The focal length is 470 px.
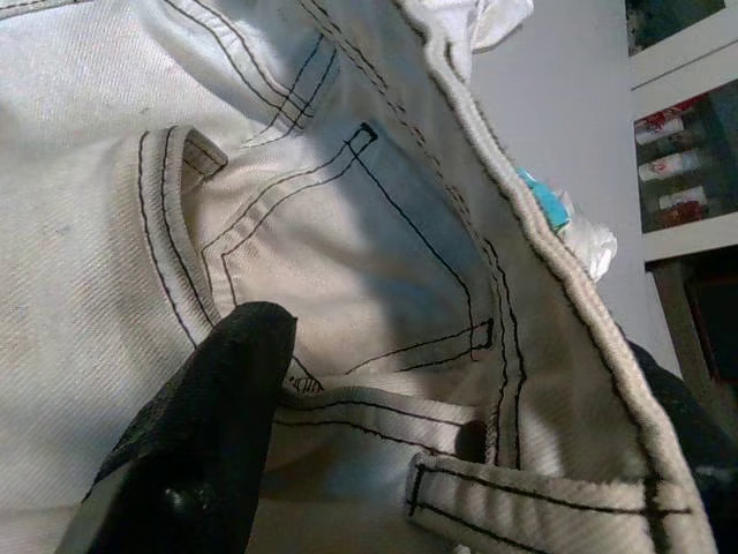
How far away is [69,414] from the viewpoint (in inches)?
3.46

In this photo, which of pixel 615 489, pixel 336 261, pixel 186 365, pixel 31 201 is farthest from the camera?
pixel 336 261

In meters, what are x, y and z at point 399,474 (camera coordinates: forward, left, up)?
(0.087, -0.007, -0.037)

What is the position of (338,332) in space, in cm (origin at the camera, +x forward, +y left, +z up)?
(11.8, 0.6, -1.4)

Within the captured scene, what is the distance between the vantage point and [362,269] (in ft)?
0.397

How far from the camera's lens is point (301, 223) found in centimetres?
12.3

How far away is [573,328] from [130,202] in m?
0.088

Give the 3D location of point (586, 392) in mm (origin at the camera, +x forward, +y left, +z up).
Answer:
(61, -30, -15)

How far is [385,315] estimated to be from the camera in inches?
4.65

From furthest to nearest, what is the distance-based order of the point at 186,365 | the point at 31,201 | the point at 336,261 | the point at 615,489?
the point at 336,261 > the point at 31,201 > the point at 186,365 > the point at 615,489

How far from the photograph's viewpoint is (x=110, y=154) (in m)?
0.106

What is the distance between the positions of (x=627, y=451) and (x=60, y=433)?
9.4cm

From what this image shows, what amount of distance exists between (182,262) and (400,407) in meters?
0.054

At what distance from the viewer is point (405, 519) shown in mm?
79

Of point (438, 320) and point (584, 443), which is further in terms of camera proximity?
point (438, 320)

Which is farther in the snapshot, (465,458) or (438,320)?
(438,320)

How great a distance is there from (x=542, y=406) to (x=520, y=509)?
1.5 cm

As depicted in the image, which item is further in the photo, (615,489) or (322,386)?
(322,386)

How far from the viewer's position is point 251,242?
12.6cm

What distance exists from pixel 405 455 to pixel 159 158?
0.270 feet

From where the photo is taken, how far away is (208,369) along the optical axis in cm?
7.2

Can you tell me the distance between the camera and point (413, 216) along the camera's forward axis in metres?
0.112

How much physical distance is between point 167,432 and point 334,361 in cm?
5.9
